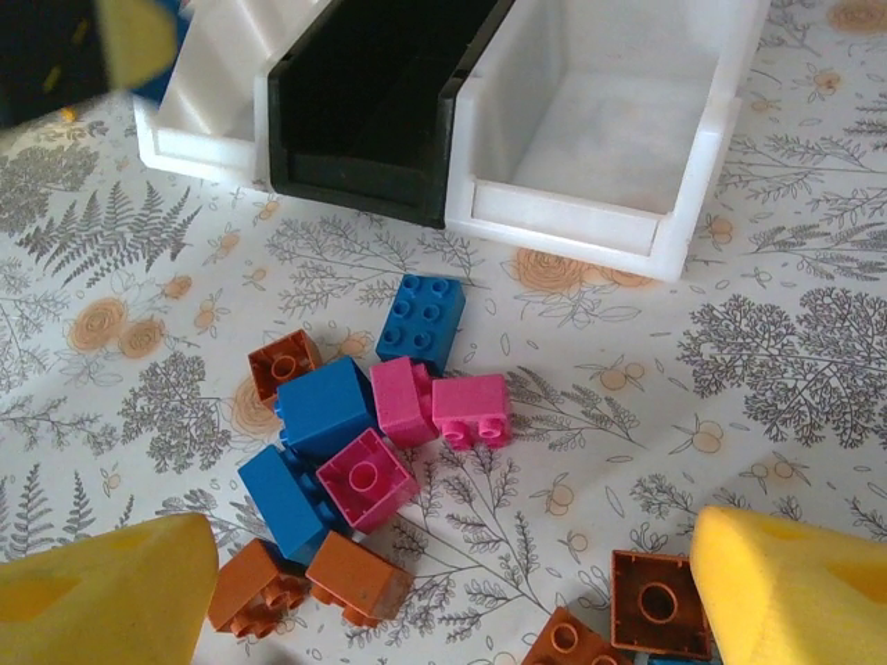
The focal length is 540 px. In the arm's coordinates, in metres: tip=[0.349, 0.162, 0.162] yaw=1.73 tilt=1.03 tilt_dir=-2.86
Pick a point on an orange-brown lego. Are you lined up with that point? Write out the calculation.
Orange-brown lego: at (355, 581)
Spot straight below the gripper: (530, 619)
Gap right in the image ≈ -0.062 m
Gap up in the image ≈ 0.013 m
Image right, in the arm's axes = (cos(yaw), sin(yaw)) = (cos(1.73), sin(1.73)) = (-0.159, 0.987)
Image up, in the arm's axes = (-sin(yaw), cos(yaw)) = (-0.987, -0.159)
Move = gap right * image right + gap up * image up = -0.062 * (-0.159, 0.987) + 0.013 * (-0.987, -0.159) = (-0.003, -0.063) m
Goal = tip + move = (0.349, 0.162) + (-0.003, -0.063) = (0.346, 0.099) m
Distance to move = sqrt((-0.003)^2 + (-0.063)^2) = 0.063 m
Lined up (within 0.02 m)? 0.063 >= 0.02, so no
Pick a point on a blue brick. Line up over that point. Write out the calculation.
Blue brick: at (325, 408)
Spot straight below the gripper: (530, 619)
Gap right in the image ≈ -0.081 m
Gap up in the image ≈ 0.086 m
Image right, in the arm's axes = (cos(yaw), sin(yaw)) = (cos(1.73), sin(1.73)) = (-0.159, 0.987)
Image up, in the arm's axes = (-sin(yaw), cos(yaw)) = (-0.987, -0.159)
Move = gap right * image right + gap up * image up = -0.081 * (-0.159, 0.987) + 0.086 * (-0.987, -0.159) = (-0.072, -0.094) m
Goal = tip + move = (0.349, 0.162) + (-0.072, -0.094) = (0.277, 0.068) m
Distance to move = sqrt((-0.072)^2 + (-0.094)^2) = 0.118 m
Lined up before moving (within 0.02 m)? 0.118 >= 0.02, so no
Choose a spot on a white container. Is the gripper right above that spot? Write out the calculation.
White container: at (599, 104)
Spot straight below the gripper: (530, 619)
Gap right in the image ≈ 0.076 m
Gap up in the image ≈ 0.291 m
Image right, in the arm's axes = (cos(yaw), sin(yaw)) = (cos(1.73), sin(1.73)) = (-0.159, 0.987)
Image up, in the arm's axes = (-sin(yaw), cos(yaw)) = (-0.987, -0.159)
Move = gap right * image right + gap up * image up = 0.076 * (-0.159, 0.987) + 0.291 * (-0.987, -0.159) = (-0.299, 0.029) m
Goal = tip + move = (0.349, 0.162) + (-0.299, 0.029) = (0.050, 0.191) m
Distance to move = sqrt((-0.299)^2 + 0.029^2) = 0.300 m
Lined up (within 0.02 m)? 0.300 >= 0.02, so no
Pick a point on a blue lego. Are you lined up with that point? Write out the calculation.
Blue lego: at (430, 304)
Spot straight below the gripper: (530, 619)
Gap right in the image ≈ -0.035 m
Gap up in the image ≈ 0.143 m
Image right, in the arm's axes = (cos(yaw), sin(yaw)) = (cos(1.73), sin(1.73)) = (-0.159, 0.987)
Image up, in the arm's axes = (-sin(yaw), cos(yaw)) = (-0.987, -0.159)
Move = gap right * image right + gap up * image up = -0.035 * (-0.159, 0.987) + 0.143 * (-0.987, -0.159) = (-0.136, -0.057) m
Goal = tip + move = (0.349, 0.162) + (-0.136, -0.057) = (0.213, 0.105) m
Distance to move = sqrt((-0.136)^2 + (-0.057)^2) = 0.147 m
Lined up (within 0.02 m)? 0.147 >= 0.02, so no
